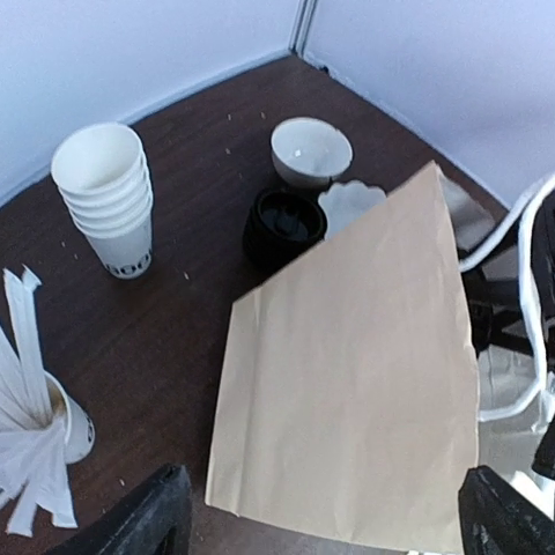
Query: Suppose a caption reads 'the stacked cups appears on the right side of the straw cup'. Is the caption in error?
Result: no
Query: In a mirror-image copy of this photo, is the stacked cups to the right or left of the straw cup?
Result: left
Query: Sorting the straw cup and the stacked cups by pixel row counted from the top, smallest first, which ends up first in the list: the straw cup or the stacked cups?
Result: the stacked cups
